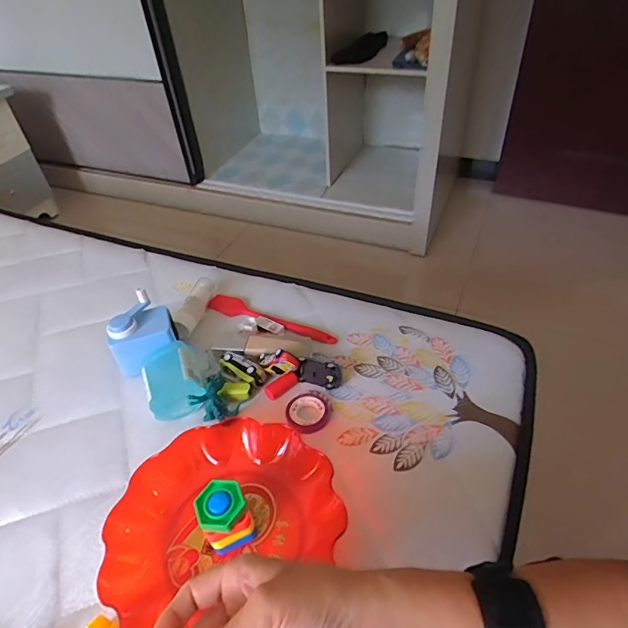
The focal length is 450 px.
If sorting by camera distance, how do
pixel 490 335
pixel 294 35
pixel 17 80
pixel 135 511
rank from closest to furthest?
pixel 135 511, pixel 490 335, pixel 294 35, pixel 17 80

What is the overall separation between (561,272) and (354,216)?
68.7 cm

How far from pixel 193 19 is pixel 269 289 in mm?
1115

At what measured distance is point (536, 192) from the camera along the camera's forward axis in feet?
5.616

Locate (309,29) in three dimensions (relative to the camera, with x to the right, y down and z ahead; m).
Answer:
(-0.012, -0.756, 1.200)

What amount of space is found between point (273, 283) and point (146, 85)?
3.195 feet

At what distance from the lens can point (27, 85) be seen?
147.8 cm

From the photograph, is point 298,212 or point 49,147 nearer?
point 298,212

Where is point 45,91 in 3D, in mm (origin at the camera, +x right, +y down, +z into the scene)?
(-878, -727, 1475)

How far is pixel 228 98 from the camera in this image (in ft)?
5.315

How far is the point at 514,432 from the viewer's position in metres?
0.491

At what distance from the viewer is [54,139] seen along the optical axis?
1.589 m

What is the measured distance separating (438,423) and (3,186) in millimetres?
1515

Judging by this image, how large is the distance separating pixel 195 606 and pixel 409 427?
28.3cm

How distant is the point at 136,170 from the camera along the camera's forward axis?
5.241 ft

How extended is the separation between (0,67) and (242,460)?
1647 mm

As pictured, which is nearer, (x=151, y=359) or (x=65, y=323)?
(x=151, y=359)

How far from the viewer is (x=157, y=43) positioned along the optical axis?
1204 millimetres

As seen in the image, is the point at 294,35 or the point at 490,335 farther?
the point at 294,35

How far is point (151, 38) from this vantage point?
1195 millimetres

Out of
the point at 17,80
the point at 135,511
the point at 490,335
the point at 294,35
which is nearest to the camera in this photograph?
the point at 135,511

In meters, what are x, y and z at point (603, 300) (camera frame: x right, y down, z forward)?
(0.950, -0.044, 1.484)

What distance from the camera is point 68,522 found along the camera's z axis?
446mm
